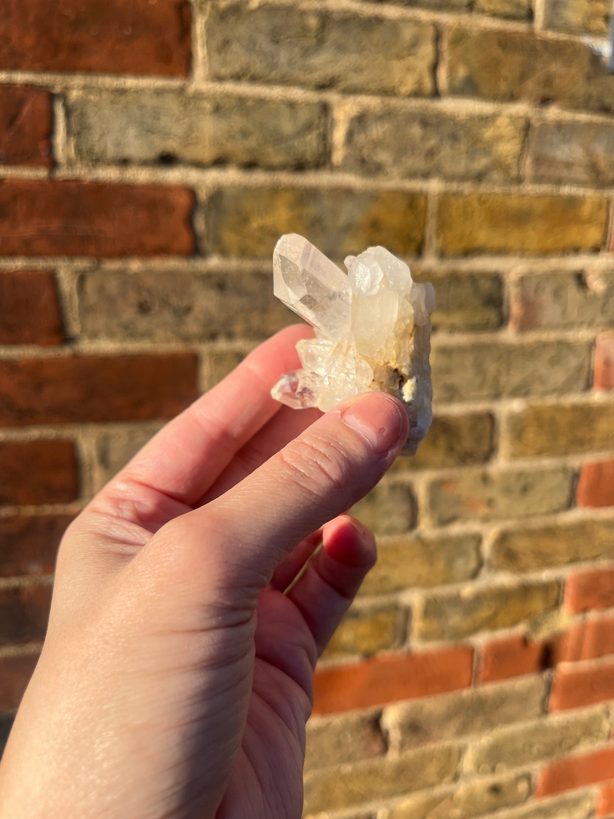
How long is the brown brick at x=195, y=128 in reality? 200 mm
Which one is less deep in the scene, the brown brick at x=195, y=128 or the red brick at x=392, y=678? the brown brick
